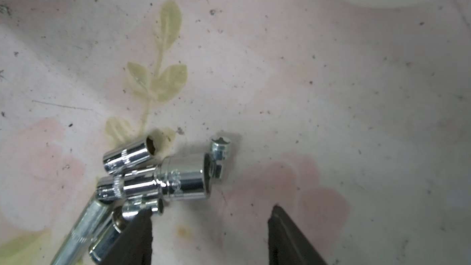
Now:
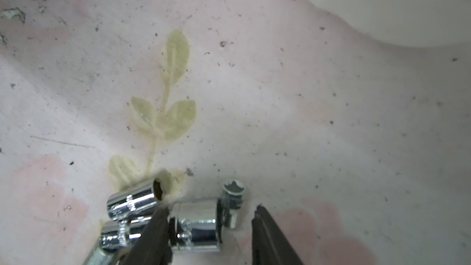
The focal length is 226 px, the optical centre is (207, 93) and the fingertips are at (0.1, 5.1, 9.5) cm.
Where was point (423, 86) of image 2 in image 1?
[393, 46]
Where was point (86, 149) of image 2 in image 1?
[84, 112]
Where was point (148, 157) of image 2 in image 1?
[142, 117]
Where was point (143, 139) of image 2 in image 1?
[138, 101]
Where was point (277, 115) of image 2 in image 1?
[261, 77]
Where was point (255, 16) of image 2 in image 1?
out of view
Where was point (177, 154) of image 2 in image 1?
[169, 115]
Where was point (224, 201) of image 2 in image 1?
[212, 155]
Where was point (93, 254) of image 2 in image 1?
[90, 205]
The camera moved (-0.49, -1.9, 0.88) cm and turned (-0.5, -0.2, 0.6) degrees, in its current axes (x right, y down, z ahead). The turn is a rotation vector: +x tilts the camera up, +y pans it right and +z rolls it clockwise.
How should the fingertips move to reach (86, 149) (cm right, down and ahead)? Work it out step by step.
Same point in image 1: (84, 112)
Lens distortion: small
Without the rotation = (84, 112) rotated by (0.5, 0.2, -0.6) degrees = (85, 111)
Parallax in y = 111 − 149 = -38 px
Pixels from centre = 111 − 93 = 18 px
Depth = (focal length × move down − pixels from centre × move ahead) / parallax = (226 × (-1.9) − 18 × 0.88) / (-38) = (-429.4 − 15.84) / (-38) = -445.24 / (-38) = 11.7 cm
Right of the camera = (x − centre x) × depth / focal length = (86 − 207) × 11.7 / 226 = -6.3 cm
Down from the camera = (y − centre y) × depth / focal length = (149 − 93) × 11.7 / 226 = 2.9 cm
Offset = (right, down, depth) − fingertips = (-6.3, 2.9, 11.7) − (0.1, 5.1, 9.5) = (-6.4, -2.2, 2.2) cm
Would the fingertips close on that exact spot? no
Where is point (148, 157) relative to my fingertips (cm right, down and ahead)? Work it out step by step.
Same point in image 1: (142, 117)
Lens distortion: small
Without the rotation = (142, 117) rotated by (0.5, 0.2, -0.6) degrees = (143, 116)
Parallax in y = 116 − 157 = -41 px
Pixels from centre = 116 − 93 = 23 px
Depth = (focal length × move down − pixels from centre × move ahead) / parallax = (226 × (-1.9) − 23 × 0.88) / (-41) = (-429.4 − 20.24) / (-41) = -449.64 / (-41) = 11.0 cm
Right of the camera ≈ -2.9 cm
Down from the camera ≈ 2.9 cm
Offset = (right, down, depth) − fingertips = (-2.9, 2.9, 11.0) − (0.1, 5.1, 9.5) = (-3.0, -2.2, 1.5) cm
Would the fingertips close on that exact spot? no
